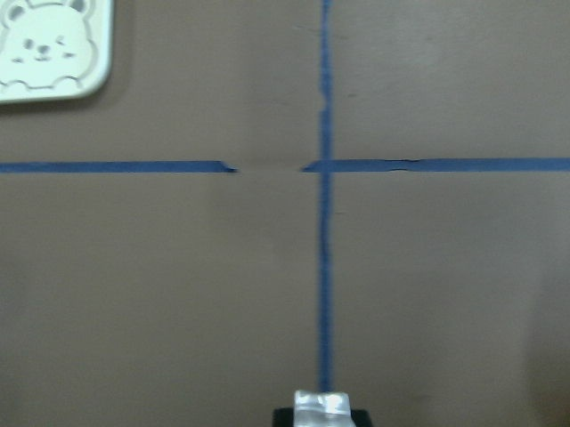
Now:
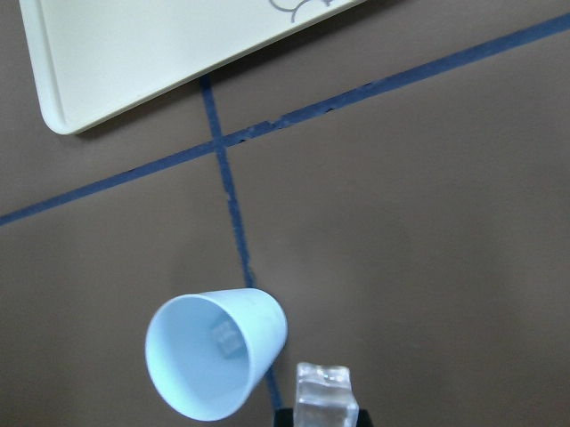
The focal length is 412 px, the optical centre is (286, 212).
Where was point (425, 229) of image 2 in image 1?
[35, 284]
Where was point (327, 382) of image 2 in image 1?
moved
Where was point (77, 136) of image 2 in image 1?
out of view
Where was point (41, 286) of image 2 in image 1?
out of view
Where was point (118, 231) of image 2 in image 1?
out of view
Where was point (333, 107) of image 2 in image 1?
[8, 171]
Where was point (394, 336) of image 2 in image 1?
out of view
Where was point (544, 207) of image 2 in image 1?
[108, 293]
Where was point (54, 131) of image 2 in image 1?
out of view
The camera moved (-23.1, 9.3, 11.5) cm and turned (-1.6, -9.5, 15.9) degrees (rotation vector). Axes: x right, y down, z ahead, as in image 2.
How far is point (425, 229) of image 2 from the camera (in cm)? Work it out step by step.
Match in image 1: (35, 284)
Lens distortion: small
Corrected for the turn = (35, 284) rotated by (1.6, 9.5, -15.9) degrees = (146, 319)
Parallax in x = 146 − 425 = -279 px
Pixels from centre = 146 − 286 = -140 px
Depth = (focal length × move right − pixels from centre × move ahead) / parallax = (412 × (-23.1) − (-140) × 11.5) / (-279) = (-9517.2 − (-1610)) / (-279) = -7907.2 / (-279) = 28.3 cm
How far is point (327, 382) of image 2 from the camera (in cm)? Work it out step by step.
Match in image 1: it moved, so can't triangulate
Depth by eye ≈ 15.4 cm
